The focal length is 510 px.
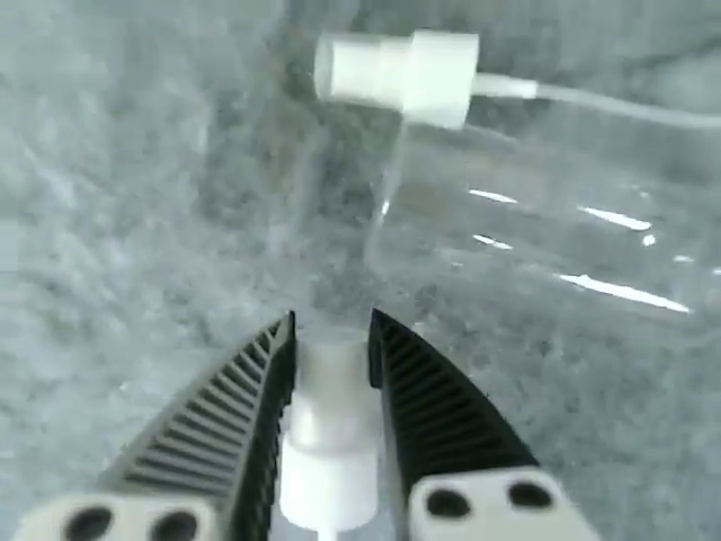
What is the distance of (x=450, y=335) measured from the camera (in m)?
0.16

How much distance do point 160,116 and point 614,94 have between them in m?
0.13

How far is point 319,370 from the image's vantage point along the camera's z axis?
129mm

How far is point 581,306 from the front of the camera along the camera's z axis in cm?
15.7

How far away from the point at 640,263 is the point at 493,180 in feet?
0.17

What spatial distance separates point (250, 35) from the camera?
0.485 feet

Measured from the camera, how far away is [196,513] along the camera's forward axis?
70 mm

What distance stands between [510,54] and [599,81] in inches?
1.04

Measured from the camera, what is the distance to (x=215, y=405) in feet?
0.33

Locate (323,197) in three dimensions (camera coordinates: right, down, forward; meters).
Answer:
(-0.011, -0.023, 0.156)

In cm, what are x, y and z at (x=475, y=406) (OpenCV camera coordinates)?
(2.3, 2.5, 9.8)

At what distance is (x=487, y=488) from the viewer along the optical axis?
0.247ft

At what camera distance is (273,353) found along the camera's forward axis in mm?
115

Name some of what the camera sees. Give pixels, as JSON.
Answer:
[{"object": "clear bottle", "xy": [541, 249]}]

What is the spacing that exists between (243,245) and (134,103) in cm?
5.3
